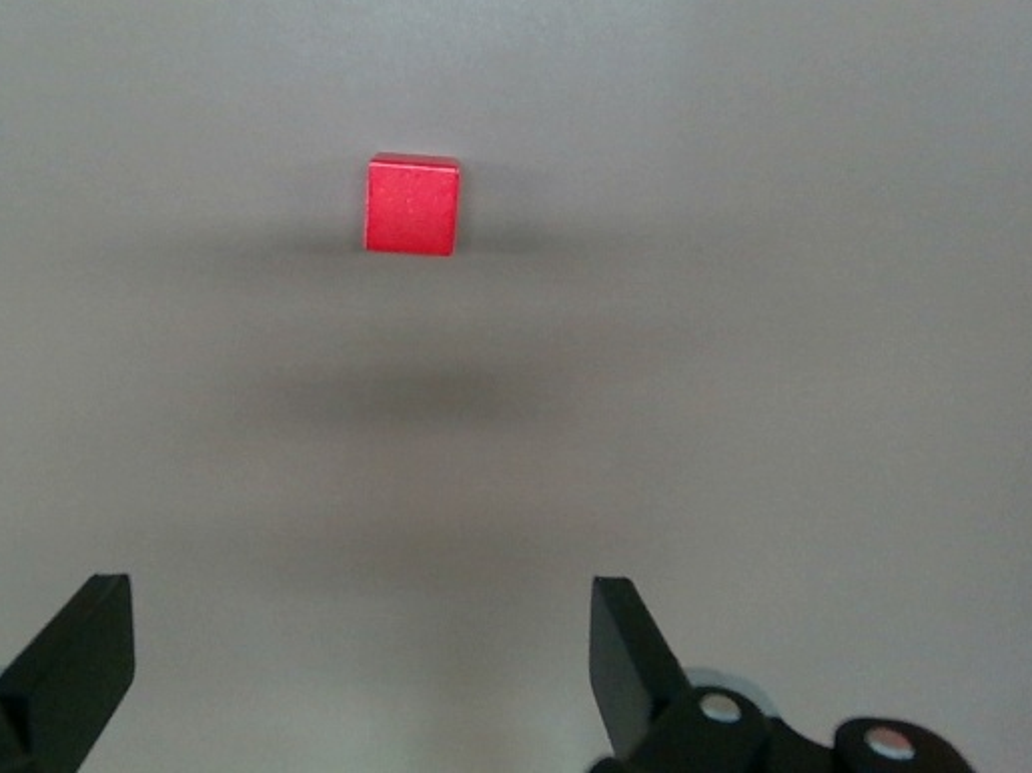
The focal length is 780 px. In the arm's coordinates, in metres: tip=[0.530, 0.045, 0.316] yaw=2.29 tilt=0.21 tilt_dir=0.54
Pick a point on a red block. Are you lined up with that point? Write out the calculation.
Red block: at (413, 191)
Spot straight below the gripper: (415, 247)
Error right in the image: about 0.002 m
Error up in the image: about 0.042 m
Image right, in the arm's axes = (cos(yaw), sin(yaw)) = (cos(2.29), sin(2.29)) = (-0.659, 0.752)
Image up, in the arm's axes = (-sin(yaw), cos(yaw)) = (-0.752, -0.659)
Move = error right * image right + error up * image up = 0.002 * (-0.659, 0.752) + 0.042 * (-0.752, -0.659) = (-0.033, -0.026) m
Target = tip + move = (0.530, 0.045) + (-0.033, -0.026) = (0.497, 0.019) m
Length of the move = sqrt((-0.033)^2 + (-0.026)^2) = 0.042 m
Lined up (within 0.02 m)? 0.042 >= 0.02, so no
